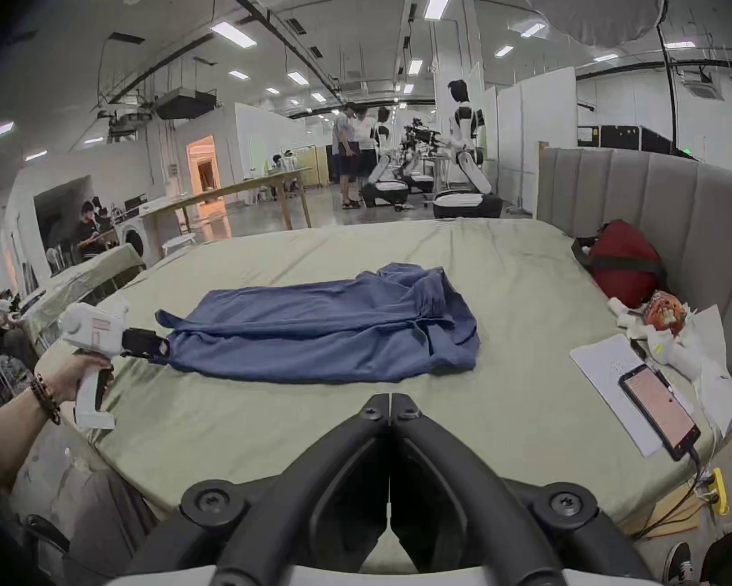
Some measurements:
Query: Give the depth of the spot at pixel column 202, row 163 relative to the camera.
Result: Estimated at 238.2 inches.
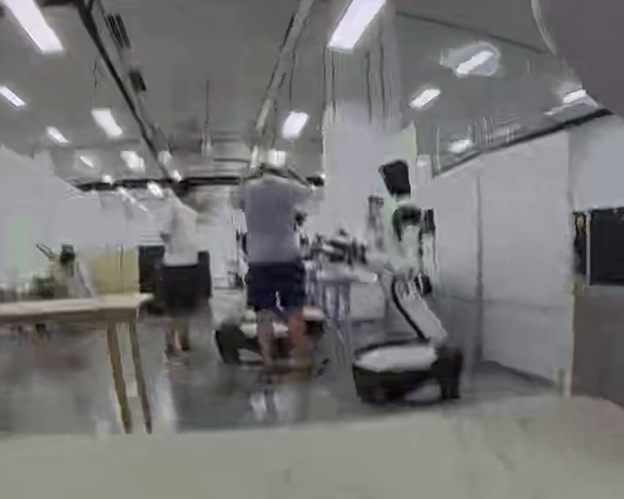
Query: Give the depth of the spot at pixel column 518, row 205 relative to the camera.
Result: Estimated at 120.1 inches.
